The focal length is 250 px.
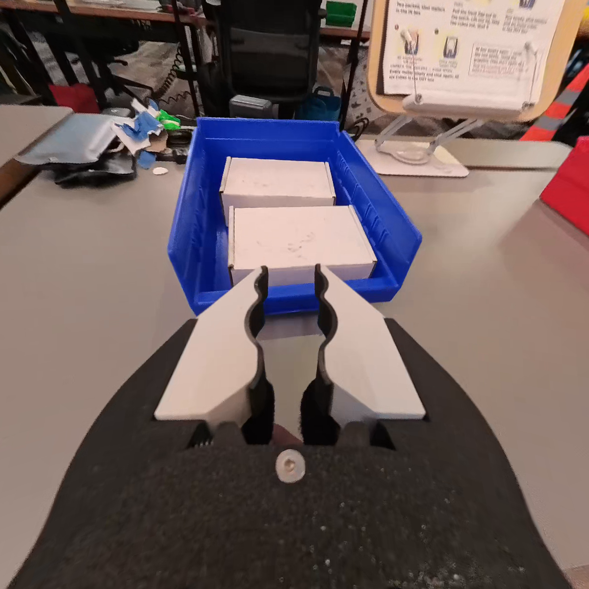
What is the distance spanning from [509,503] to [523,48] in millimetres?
638

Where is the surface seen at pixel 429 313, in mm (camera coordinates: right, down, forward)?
(161, 23, 294)

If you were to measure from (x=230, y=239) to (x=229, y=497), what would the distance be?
0.249 meters

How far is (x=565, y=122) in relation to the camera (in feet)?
7.610

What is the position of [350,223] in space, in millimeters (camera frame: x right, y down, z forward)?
(68, -87, 300)

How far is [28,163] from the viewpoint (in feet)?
1.224

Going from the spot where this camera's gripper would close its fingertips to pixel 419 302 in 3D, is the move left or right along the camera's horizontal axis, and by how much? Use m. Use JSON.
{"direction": "right", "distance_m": 0.154}

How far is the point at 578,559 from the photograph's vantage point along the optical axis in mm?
171

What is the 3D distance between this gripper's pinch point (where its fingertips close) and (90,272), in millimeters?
284

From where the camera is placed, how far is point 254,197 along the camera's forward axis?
1.073 ft

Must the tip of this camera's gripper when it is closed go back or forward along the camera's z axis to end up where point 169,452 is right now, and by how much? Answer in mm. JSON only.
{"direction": "back", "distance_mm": 98}

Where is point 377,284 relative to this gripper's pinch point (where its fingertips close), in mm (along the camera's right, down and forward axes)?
(84, 4, 98)

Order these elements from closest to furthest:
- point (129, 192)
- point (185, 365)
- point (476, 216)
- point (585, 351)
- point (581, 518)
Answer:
point (185, 365), point (581, 518), point (585, 351), point (129, 192), point (476, 216)

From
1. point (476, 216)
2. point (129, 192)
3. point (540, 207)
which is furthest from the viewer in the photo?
point (540, 207)

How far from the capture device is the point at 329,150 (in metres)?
0.407

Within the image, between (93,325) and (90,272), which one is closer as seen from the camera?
(93,325)

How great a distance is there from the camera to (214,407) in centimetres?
6.4

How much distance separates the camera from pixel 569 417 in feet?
0.753

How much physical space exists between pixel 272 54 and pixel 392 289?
65.89 inches

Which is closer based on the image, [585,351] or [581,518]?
[581,518]

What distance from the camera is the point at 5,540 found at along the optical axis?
15.9 cm

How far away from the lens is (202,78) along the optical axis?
5.248 feet

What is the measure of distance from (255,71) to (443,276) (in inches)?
64.46

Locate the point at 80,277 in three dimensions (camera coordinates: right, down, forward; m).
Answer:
(-0.252, -0.020, 0.290)

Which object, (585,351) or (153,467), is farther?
(585,351)

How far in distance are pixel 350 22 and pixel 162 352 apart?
8.303 feet

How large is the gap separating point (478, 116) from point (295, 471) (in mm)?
598
